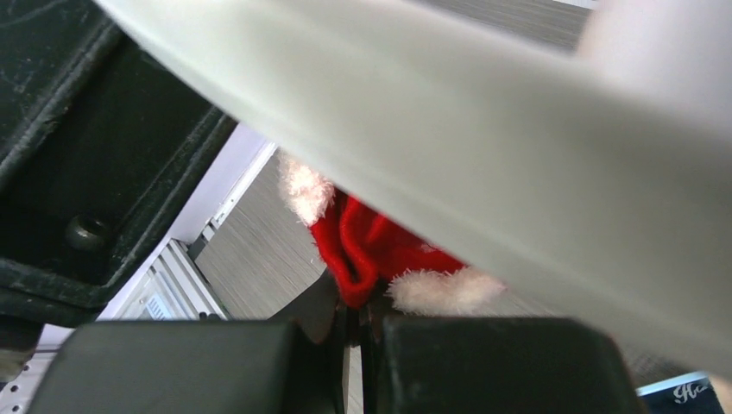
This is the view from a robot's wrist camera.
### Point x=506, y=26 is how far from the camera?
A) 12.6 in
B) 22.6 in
B) 22.6 in

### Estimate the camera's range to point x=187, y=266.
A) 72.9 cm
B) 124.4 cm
A) 72.9 cm

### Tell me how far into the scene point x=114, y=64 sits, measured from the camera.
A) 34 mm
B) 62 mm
B) 62 mm

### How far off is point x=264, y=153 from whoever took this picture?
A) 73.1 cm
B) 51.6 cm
A) 73.1 cm

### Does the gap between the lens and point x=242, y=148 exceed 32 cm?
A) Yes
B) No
A) Yes

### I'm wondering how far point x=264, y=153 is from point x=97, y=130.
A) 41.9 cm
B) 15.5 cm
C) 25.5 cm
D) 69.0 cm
D) 69.0 cm

